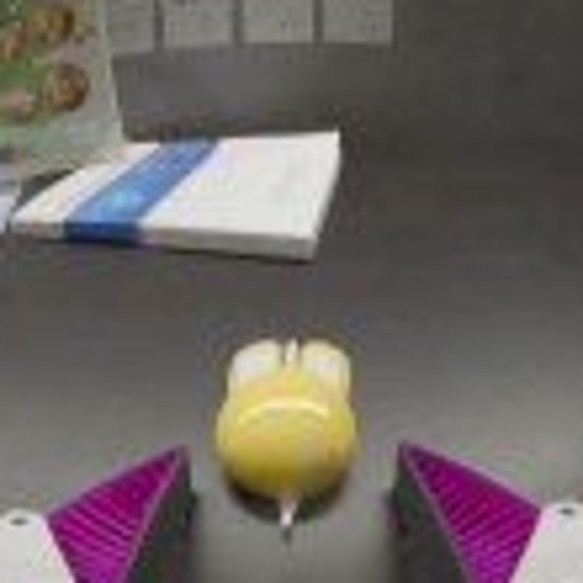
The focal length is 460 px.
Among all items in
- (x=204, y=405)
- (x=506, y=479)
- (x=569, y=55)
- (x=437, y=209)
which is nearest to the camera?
(x=506, y=479)

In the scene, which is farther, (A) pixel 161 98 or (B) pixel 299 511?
(A) pixel 161 98

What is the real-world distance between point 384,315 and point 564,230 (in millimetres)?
251

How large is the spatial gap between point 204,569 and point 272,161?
1.316 ft

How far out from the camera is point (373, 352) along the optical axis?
10.54 inches

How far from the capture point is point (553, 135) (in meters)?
0.604

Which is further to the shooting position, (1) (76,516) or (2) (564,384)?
(2) (564,384)

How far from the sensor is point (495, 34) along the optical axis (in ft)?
1.719

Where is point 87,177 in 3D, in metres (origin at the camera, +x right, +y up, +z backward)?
(-0.224, 0.124, -0.465)

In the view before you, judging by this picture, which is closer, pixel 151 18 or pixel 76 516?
pixel 76 516

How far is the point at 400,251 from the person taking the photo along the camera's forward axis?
0.368 meters

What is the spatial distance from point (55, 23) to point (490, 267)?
1.749 feet

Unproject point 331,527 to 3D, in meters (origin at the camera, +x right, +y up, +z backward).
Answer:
(0.017, -0.098, -0.175)

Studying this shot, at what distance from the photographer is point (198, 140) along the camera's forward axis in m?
0.595

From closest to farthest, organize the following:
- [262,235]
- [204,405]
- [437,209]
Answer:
1. [204,405]
2. [262,235]
3. [437,209]

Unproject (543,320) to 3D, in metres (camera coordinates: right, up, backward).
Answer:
(0.174, -0.021, -0.287)

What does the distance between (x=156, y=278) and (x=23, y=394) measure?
137 millimetres

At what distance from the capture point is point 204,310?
0.304 meters

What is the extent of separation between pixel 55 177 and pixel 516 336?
1.818 feet

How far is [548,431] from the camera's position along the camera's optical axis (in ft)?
0.683

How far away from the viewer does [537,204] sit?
0.461 metres

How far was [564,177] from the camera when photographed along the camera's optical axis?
0.543m

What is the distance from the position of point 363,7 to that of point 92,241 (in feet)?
1.415
